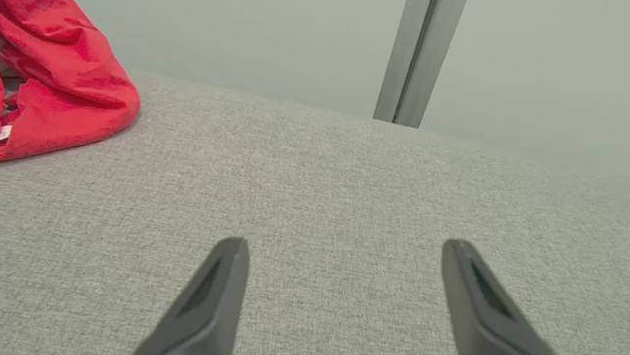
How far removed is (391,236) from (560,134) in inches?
24.40

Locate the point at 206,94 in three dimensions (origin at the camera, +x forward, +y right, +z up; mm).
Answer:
(427, -92, 70)

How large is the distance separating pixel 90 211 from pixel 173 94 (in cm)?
17.6

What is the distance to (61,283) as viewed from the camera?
8.34 inches

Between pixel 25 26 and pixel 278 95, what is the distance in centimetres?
43.0

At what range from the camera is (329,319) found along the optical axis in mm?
222

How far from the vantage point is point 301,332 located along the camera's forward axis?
8.39 inches

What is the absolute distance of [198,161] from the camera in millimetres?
315

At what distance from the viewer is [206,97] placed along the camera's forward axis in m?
0.421

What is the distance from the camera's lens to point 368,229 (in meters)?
0.285

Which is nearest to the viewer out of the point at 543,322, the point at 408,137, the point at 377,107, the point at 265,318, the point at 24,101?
the point at 265,318

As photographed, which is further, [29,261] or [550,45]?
[550,45]

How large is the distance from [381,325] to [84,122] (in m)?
0.223

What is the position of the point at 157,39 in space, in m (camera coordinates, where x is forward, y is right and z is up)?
(0.706, -0.220, 0.193)

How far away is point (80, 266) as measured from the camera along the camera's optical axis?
0.727 ft

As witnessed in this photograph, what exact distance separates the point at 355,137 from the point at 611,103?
567mm

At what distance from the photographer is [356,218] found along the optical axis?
0.957ft

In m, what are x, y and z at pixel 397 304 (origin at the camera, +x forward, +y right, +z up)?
(0.237, 0.042, -0.064)

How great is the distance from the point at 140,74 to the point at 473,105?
1.689 ft

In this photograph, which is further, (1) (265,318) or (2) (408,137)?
(2) (408,137)

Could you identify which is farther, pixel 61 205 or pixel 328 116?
pixel 328 116

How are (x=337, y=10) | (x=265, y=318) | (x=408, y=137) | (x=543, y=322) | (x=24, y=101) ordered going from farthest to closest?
1. (x=337, y=10)
2. (x=408, y=137)
3. (x=24, y=101)
4. (x=543, y=322)
5. (x=265, y=318)

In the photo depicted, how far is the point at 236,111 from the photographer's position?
402 mm
